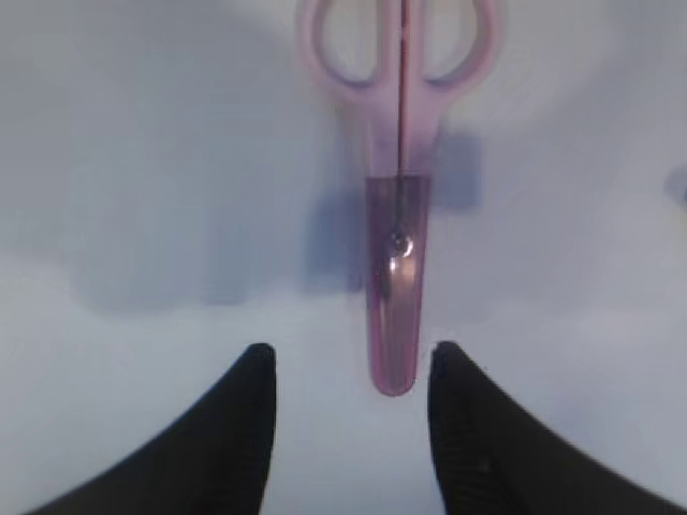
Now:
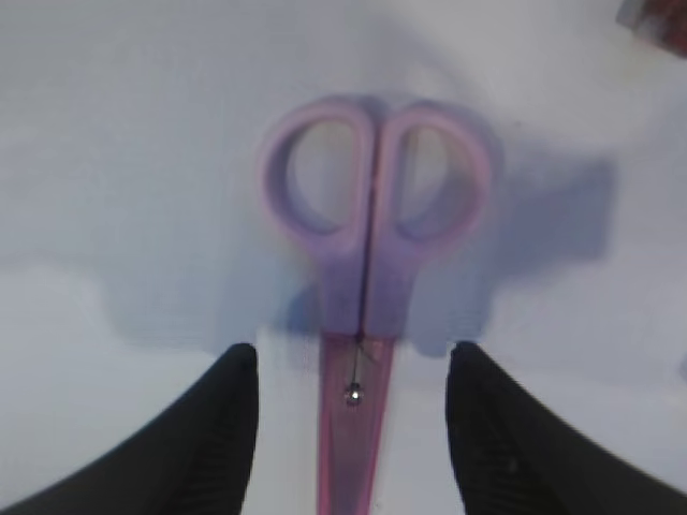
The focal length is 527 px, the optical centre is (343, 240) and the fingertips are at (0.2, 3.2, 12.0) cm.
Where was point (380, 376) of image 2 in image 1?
[419, 218]
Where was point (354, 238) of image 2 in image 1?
[390, 86]
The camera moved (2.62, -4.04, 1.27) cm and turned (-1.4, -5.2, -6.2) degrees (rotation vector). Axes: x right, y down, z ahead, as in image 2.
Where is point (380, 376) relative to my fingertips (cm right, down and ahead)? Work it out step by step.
In image 1: (419, 218)
Lens distortion: small
Corrected for the turn = (419, 218) rotated by (1.4, 5.2, 6.2) degrees = (471, 216)
Parallax in y = 216 − 376 = -160 px
Pixels from centre = 216 − 240 = -24 px
Depth = (focal length × move down − pixels from centre × move ahead) ÷ parallax = (527 × (-4.04) − (-24) × 1.27) ÷ (-160) = (-2129.08 − (-30.48)) ÷ (-160) = -2098.6 ÷ (-160) = 13.1 cm
Right of the camera = (x − centre x) × depth ÷ focal length = (380 − 343) × 13.1 ÷ 527 = 0.9 cm
Down from the camera = (y − centre y) × depth ÷ focal length = (376 − 240) × 13.1 ÷ 527 = 3.4 cm
Offset = (right, down, depth) − fingertips = (0.9, 3.4, 13.1) − (0.2, 3.2, 12.0) = (0.7, 0.2, 1.1) cm
Between the fingers? maybe
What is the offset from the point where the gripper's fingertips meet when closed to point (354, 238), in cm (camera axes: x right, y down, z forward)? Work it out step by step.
In image 1: (390, 86)
Lens distortion: small
Corrected for the turn = (390, 86) rotated by (1.4, 5.2, 6.2) degrees = (457, 78)
Parallax in y = 78 − 238 = -160 px
Pixels from centre = 78 − 240 = -162 px
Depth = (focal length × move down − pixels from centre × move ahead) ÷ parallax = (527 × (-4.04) − (-162) × 1.27) ÷ (-160) = (-2129.08 − (-205.74)) ÷ (-160) = -1923.34 ÷ (-160) = 12.0 cm
Right of the camera = (x − centre x) × depth ÷ focal length = (354 − 343) × 12.0 ÷ 527 = 0.3 cm
Down from the camera = (y − centre y) × depth ÷ focal length = (238 − 240) × 12.0 ÷ 527 = 0.0 cm
Offset = (right, down, depth) − fingertips = (0.3, 0.0, 12.0) − (0.2, 3.2, 12.0) = (0.1, -3.2, 0.0) cm
Between the fingers? no
